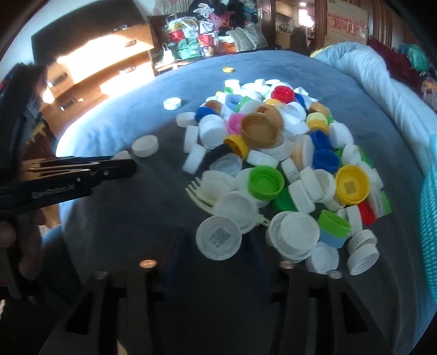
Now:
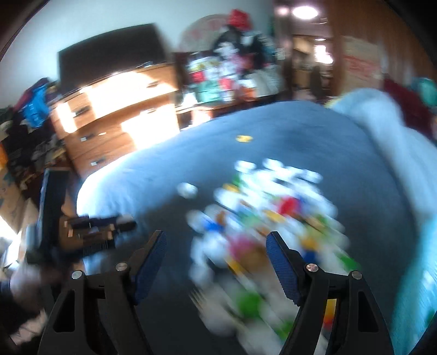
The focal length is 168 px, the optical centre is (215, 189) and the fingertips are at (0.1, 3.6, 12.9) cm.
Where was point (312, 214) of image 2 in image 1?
[312, 103]
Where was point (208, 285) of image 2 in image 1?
[206, 169]
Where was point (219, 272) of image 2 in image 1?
[218, 152]
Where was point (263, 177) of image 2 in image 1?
[255, 85]
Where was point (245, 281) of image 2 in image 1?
[253, 157]
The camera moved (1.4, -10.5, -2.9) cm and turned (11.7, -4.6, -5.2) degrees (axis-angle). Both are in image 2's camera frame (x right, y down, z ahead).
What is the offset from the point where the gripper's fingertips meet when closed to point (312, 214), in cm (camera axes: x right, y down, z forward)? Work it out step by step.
In image 1: (312, 103)
Lens distortion: too large to triangulate
Depth ≈ 22.2 cm
Right of the camera ≈ 14.7 cm
Down from the camera ≈ 3.9 cm
Offset = (right, down, depth) − fingertips = (14.7, 3.9, 22.2) − (0.1, 3.6, 12.9) = (14.6, 0.3, 9.3) cm
Would the fingertips close on that exact spot? no
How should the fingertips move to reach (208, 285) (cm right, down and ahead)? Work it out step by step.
In image 1: (206, 169)
Lens distortion: too large to triangulate
Depth ≈ 18.2 cm
Right of the camera ≈ -0.8 cm
Down from the camera ≈ 11.9 cm
Offset = (right, down, depth) − fingertips = (-0.8, 11.9, 18.2) − (0.1, 3.6, 12.9) = (-0.9, 8.3, 5.3) cm
Would the fingertips close on that exact spot? no
